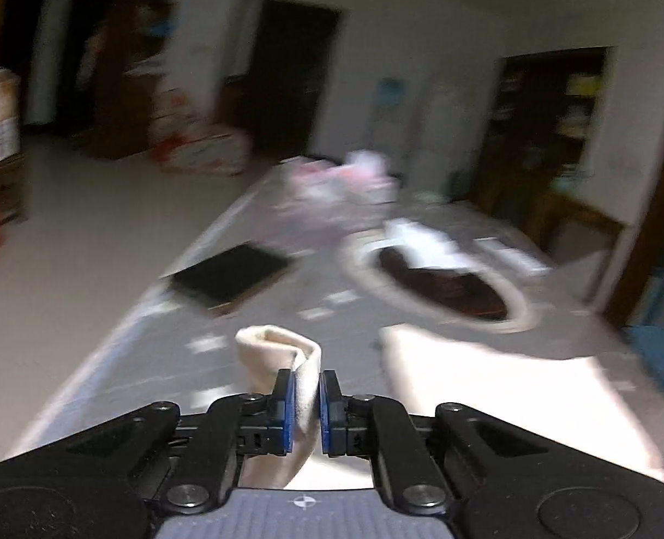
- further back: the point at [497, 461] or the point at [252, 96]: the point at [252, 96]
- closer one (the point at [306, 60], the point at [387, 285]): the point at [387, 285]
- the point at [351, 92] depth (from camera): 4.58 metres
